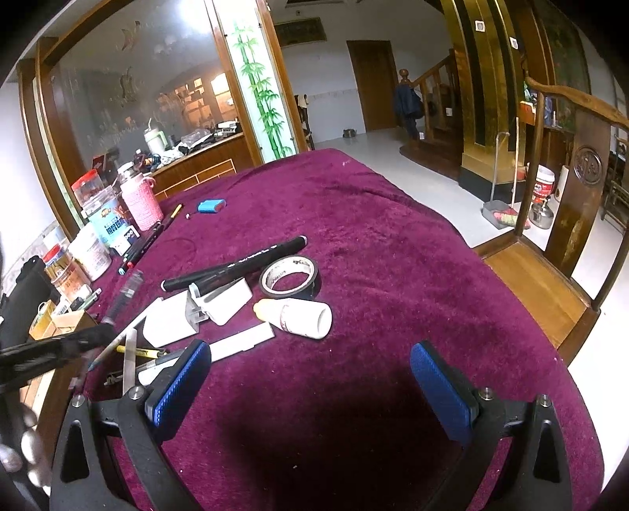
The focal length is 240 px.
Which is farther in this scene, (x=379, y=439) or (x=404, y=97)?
(x=404, y=97)

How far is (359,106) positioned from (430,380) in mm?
4982

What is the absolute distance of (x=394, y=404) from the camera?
0.129 meters

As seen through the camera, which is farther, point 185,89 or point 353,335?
point 185,89

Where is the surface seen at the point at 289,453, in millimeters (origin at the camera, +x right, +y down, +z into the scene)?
(-13, 115, 119)

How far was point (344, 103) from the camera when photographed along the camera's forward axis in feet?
12.180

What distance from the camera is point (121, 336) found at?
0.219 m

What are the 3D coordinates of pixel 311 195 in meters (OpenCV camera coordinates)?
(0.003, -0.129, 0.402)

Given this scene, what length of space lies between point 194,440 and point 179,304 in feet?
0.437

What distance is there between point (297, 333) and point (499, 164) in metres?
1.956

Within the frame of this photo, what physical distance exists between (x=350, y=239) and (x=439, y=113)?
10.711ft

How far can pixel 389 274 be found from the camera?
0.717ft

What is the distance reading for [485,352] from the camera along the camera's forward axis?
129 millimetres

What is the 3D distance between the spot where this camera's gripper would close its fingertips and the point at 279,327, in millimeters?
64

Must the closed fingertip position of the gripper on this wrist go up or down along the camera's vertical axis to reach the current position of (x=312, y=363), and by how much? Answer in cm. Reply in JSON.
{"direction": "down", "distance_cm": 3.2}

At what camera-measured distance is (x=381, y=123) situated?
4.039 meters

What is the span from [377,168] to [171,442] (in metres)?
2.864

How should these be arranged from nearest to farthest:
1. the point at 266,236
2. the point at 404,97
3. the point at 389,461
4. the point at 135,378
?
the point at 389,461
the point at 135,378
the point at 266,236
the point at 404,97

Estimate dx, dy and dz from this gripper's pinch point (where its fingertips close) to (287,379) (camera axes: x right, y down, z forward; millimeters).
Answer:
(-18, 43, 33)

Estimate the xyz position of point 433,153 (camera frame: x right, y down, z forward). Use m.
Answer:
(1.433, -1.363, 2.311)

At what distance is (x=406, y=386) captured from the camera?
136 millimetres

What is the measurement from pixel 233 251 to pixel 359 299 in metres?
0.196

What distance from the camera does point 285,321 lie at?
179 millimetres

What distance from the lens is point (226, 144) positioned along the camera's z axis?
1057 mm

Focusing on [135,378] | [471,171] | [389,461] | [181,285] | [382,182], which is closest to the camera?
[389,461]

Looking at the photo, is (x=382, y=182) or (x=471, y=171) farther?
(x=471, y=171)

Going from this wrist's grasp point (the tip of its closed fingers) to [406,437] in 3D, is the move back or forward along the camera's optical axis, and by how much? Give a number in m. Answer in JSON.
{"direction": "back", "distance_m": 0.019}
